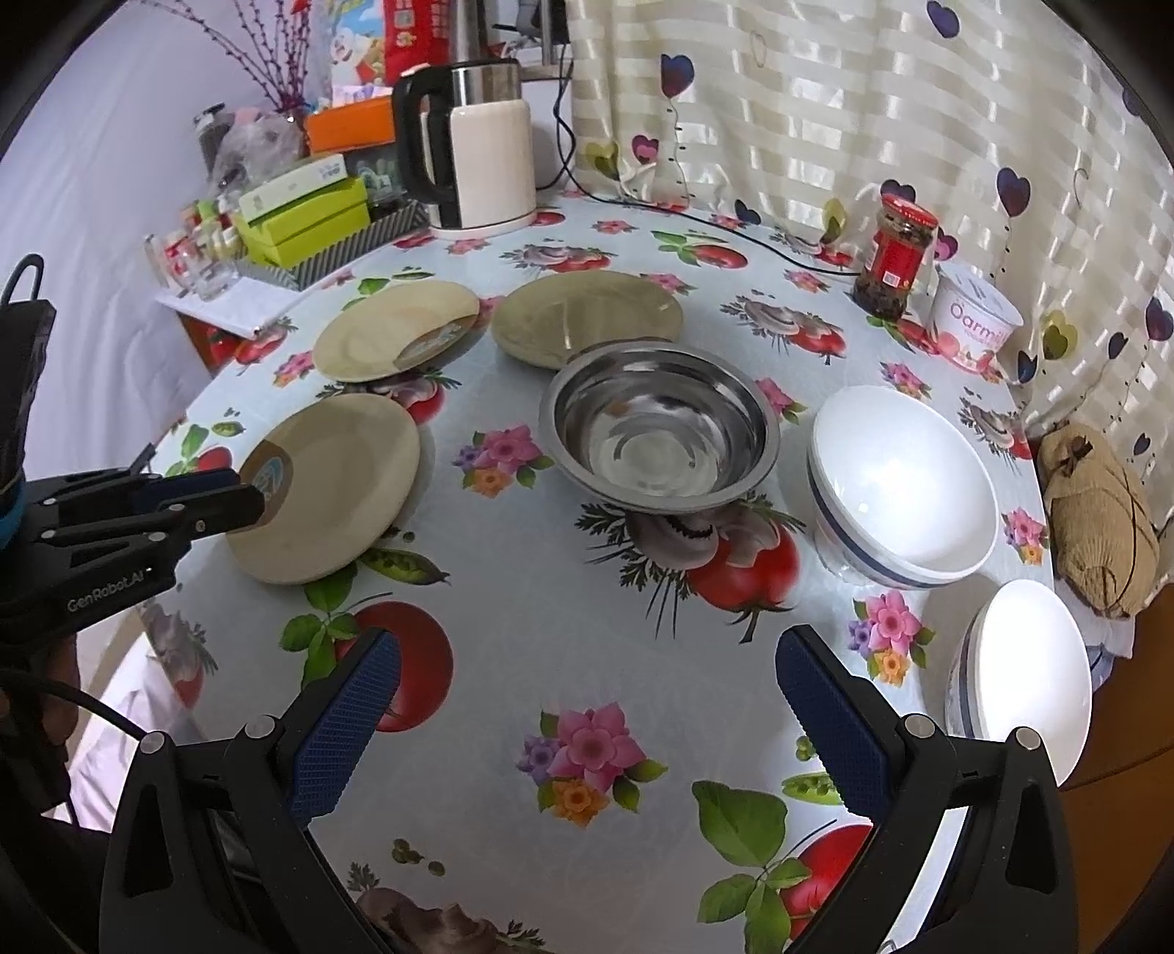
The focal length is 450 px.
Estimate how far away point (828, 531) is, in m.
0.18
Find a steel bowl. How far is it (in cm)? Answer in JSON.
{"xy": [654, 425], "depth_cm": 27.9}
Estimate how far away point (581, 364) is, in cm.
25.9
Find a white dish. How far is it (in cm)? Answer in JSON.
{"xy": [907, 511], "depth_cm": 20.0}
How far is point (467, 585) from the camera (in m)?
0.22
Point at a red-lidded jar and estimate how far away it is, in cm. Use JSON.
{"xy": [907, 230], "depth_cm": 29.8}
